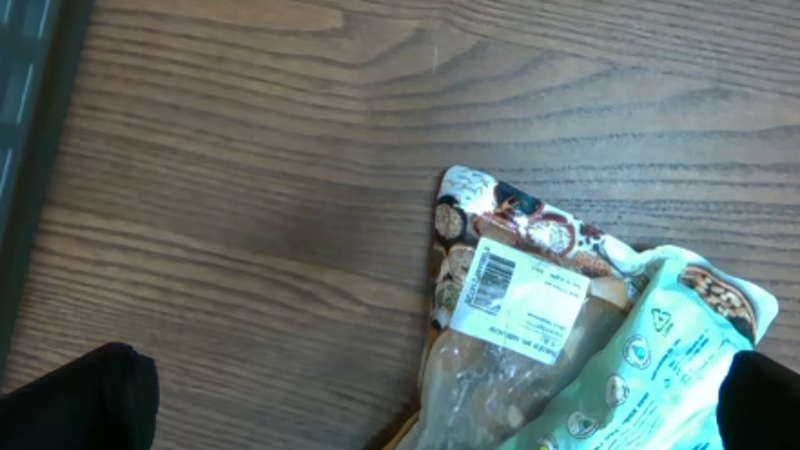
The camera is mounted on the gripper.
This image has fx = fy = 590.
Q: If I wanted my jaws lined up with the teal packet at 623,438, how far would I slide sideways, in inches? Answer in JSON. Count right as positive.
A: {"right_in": 2.9}
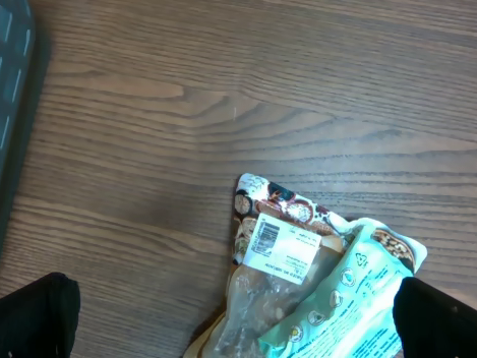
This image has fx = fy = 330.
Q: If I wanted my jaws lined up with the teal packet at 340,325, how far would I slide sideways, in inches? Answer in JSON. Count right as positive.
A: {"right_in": 2.9}
